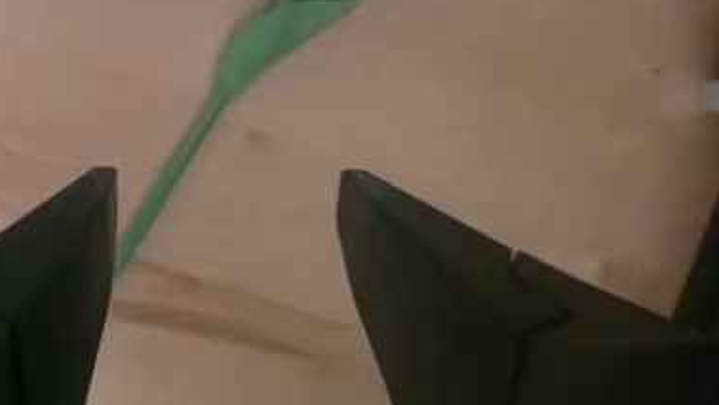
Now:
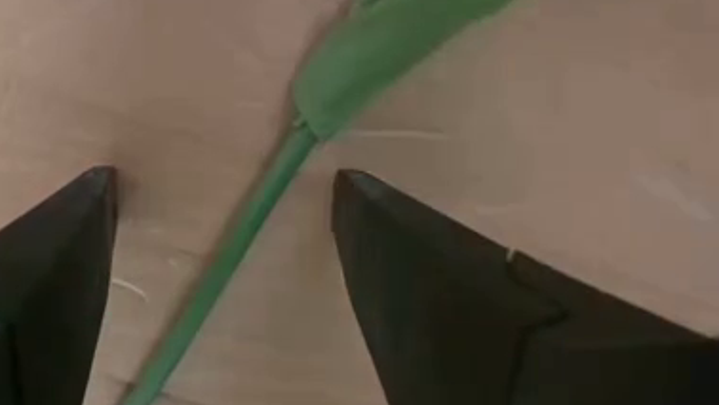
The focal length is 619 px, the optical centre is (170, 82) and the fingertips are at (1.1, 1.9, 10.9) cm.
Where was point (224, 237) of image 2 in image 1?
[174, 155]
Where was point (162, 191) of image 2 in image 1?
[136, 124]
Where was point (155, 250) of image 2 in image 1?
[129, 160]
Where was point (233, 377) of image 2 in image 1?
[179, 246]
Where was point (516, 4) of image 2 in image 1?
[347, 19]
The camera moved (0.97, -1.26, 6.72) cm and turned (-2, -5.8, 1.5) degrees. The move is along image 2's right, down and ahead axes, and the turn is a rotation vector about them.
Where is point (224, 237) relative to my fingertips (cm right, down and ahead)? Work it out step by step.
Match in image 1: (174, 155)
Lens distortion: small
Without the rotation = (174, 155) rotated by (2, 5.8, -1.5) degrees = (238, 133)
Disparity in y = 133 - 237 = -104 px
Pixels from centre = 133 - 82 = 51 px
Depth = (focal length · move down - pixels from centre · move ahead) / disparity = (619 · (-1.26) - 51 · 6.72) / (-104) = (-779.94 - 342.72) / (-104) = -1122.66 / (-104) = 10.8 cm
Right of the camera = (x - centre x) · depth / focal length = (224 - 170) · 10.8 / 619 = 0.9 cm
Down from the camera = (y - centre y) · depth / focal length = (237 - 82) · 10.8 / 619 = 2.7 cm
From the fingertips = (right, down, depth) - fingertips = (0.9, 2.7, 10.8) - (1.1, 1.9, 10.9) = (-0.2, 0.8, -0.1) cm
Between the fingers? yes
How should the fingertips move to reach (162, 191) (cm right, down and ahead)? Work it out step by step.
Match in image 1: (136, 124)
Lens distortion: small
Without the rotation = (136, 124) rotated by (2, 5.8, -1.5) degrees = (200, 102)
Disparity in y = 102 - 191 = -89 px
Pixels from centre = 102 - 82 = 20 px
Depth = (focal length · move down - pixels from centre · move ahead) / disparity = (619 · (-1.26) - 20 · 6.72) / (-89) = (-779.94 - 134.4) / (-89) = -914.34 / (-89) = 10.3 cm
Right of the camera = (x - centre x) · depth / focal length = (162 - 170) · 10.3 / 619 = -0.1 cm
Down from the camera = (y - centre y) · depth / focal length = (191 - 82) · 10.3 / 619 = 1.8 cm
From the fingertips = (right, down, depth) - fingertips = (-0.1, 1.8, 10.3) - (1.1, 1.9, 10.9) = (-1.2, -0.1, -0.6) cm
Between the fingers? yes
